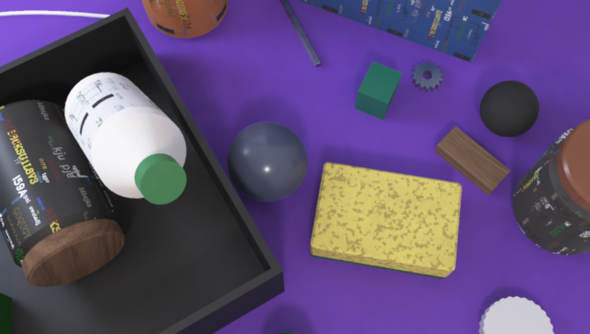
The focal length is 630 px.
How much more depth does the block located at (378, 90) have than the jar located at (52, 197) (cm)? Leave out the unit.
9.1
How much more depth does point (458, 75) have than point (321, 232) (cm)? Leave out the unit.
9.0
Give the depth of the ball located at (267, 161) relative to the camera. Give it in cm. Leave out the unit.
49.1
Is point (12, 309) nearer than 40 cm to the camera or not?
no
